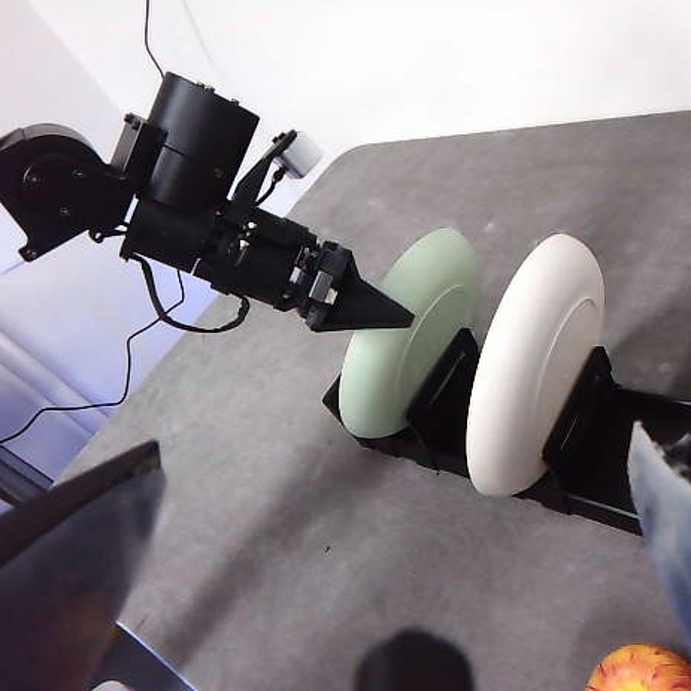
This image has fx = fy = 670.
how much to move the arm left or right and up or down so it lines up with the apple at <636, 667>
Give it in cm. Format: JSON Positive means right and down. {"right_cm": 13.1, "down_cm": 24.3}
Estimate how far the plate at <546, 324> sits to the left or right of the gripper tips. Give it in cm. Format: JSON Count right as positive. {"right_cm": 8.5}
